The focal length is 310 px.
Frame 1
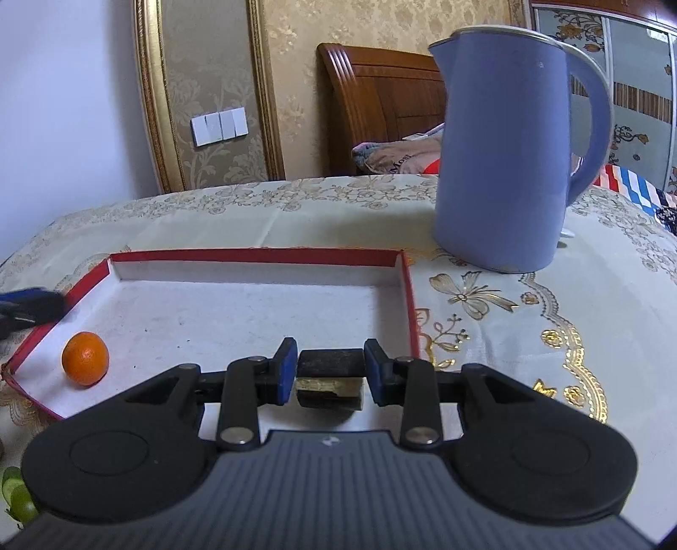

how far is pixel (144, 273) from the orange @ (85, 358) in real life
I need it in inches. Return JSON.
{"value_in": 5.5}
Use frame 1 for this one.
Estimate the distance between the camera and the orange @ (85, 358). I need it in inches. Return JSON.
{"value_in": 6.9}
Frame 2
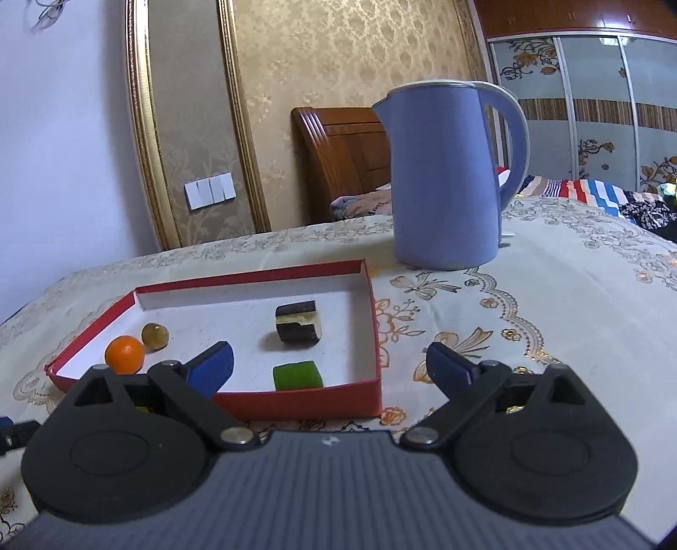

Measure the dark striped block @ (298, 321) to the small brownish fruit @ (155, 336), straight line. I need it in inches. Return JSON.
{"value_in": 6.2}
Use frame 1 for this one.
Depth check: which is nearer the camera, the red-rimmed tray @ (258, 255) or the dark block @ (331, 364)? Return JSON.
{"value": "dark block"}
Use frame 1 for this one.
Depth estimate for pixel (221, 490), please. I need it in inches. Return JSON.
{"value_in": 1.6}
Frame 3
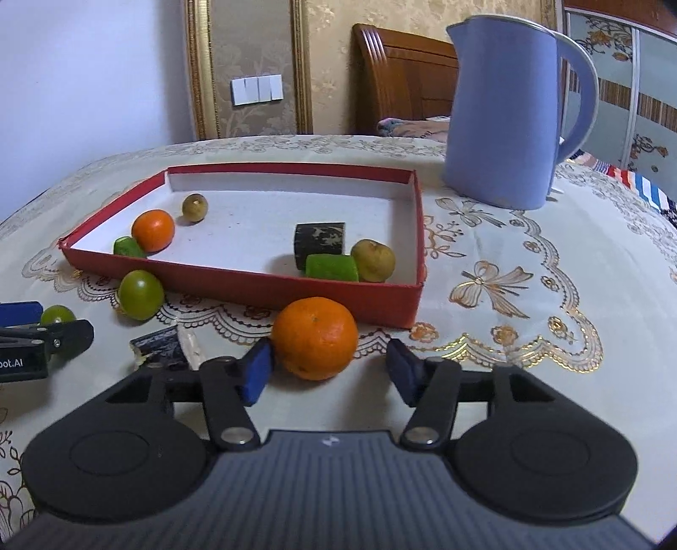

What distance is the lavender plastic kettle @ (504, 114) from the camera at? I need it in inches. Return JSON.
{"value_in": 11.0}
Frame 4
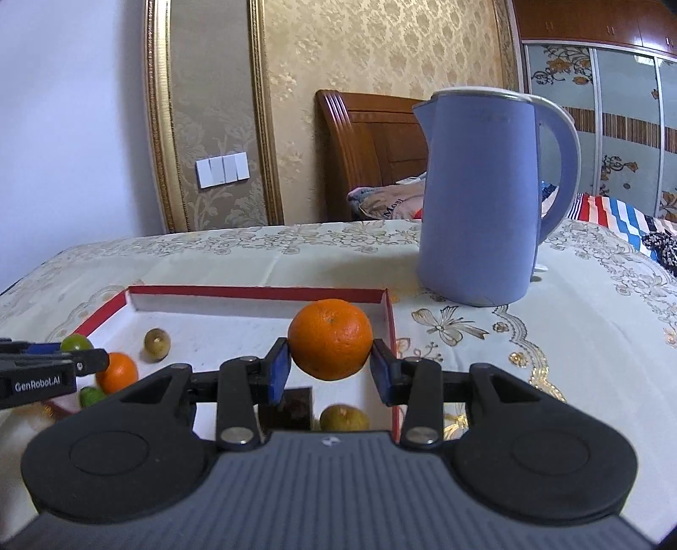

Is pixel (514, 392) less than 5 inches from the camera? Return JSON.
{"value": true}
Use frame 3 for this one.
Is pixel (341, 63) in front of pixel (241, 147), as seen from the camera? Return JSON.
{"value": false}
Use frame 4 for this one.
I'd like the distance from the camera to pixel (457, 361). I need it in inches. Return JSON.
{"value_in": 9.6}
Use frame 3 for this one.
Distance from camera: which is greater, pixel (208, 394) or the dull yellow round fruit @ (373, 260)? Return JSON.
{"value": "dull yellow round fruit @ (373, 260)"}
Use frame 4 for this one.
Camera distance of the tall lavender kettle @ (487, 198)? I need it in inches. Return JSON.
{"value_in": 11.2}
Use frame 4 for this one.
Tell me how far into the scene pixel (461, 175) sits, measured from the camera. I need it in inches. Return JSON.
{"value_in": 11.5}
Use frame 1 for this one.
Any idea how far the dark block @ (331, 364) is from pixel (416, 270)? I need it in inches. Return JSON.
{"value_in": 6.9}
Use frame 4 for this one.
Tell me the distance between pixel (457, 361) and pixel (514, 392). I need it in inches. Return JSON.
{"value_in": 7.4}
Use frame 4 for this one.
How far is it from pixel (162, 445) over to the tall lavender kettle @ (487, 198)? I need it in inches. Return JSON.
{"value_in": 12.6}
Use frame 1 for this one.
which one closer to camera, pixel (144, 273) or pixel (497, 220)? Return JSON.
{"value": "pixel (497, 220)"}
